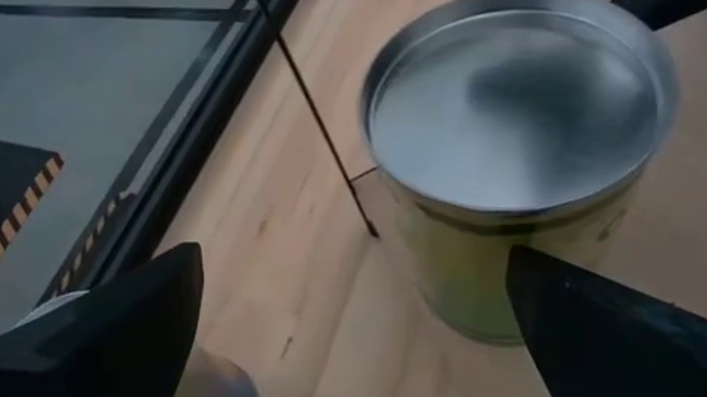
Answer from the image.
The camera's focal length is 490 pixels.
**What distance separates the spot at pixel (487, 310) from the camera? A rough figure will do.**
15 centimetres

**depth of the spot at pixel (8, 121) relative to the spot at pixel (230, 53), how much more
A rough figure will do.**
162 centimetres

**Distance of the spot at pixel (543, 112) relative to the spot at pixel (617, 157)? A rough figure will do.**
2 centimetres

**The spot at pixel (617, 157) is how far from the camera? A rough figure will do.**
10 centimetres

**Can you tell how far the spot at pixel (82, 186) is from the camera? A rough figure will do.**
164 centimetres

